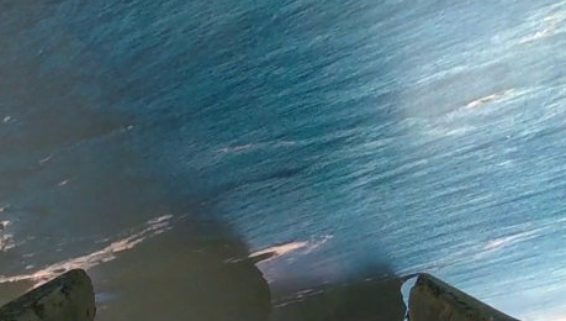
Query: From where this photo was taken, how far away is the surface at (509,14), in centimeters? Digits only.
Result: 17.7
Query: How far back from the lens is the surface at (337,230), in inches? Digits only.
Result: 8.1
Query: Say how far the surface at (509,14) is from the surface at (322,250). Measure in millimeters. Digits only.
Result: 104
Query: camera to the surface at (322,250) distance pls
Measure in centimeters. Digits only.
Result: 21.0
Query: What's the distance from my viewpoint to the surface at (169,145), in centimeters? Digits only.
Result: 19.5
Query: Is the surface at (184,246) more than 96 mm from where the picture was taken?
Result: yes
